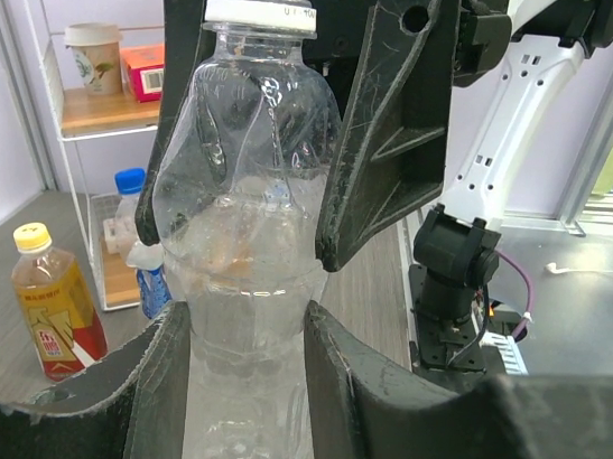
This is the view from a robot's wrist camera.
left/right shift for the dark blue cap @ (130,180) (inches): left by 4.6
tool tip to the yellow cap @ (30,236) (inches): 13.3
the bottle @ (240,184) from gripper fingertips (inches): 1.8
the dark blue cap @ (130,180) distance along gripper axis (inches): 9.6
